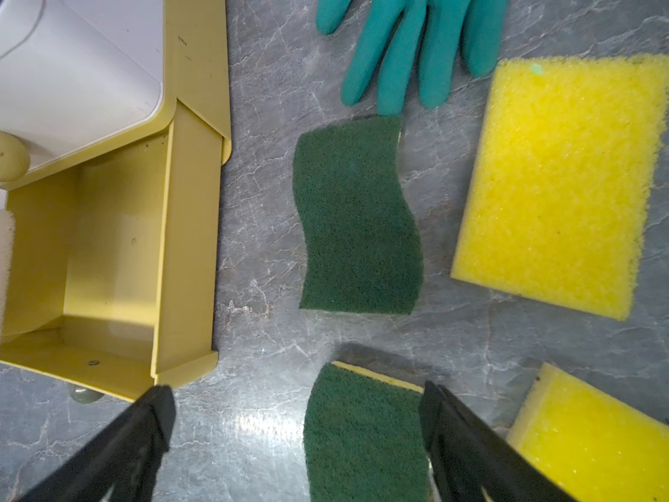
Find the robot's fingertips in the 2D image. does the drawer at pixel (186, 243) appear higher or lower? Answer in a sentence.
In the 2D image, the drawer at pixel (186, 243) appears higher than the robot's fingertips.

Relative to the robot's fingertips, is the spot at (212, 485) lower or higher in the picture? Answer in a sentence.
The spot at (212, 485) is lower in the picture.

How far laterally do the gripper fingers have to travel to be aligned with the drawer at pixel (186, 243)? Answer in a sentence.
In the left-right direction, the drawer at pixel (186, 243) is displaced from the claw by 7.5 centimeters left.

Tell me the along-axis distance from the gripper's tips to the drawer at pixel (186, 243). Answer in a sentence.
For the fingertips to be even with the drawer at pixel (186, 243), the arm must advance 11.0 centimeters.

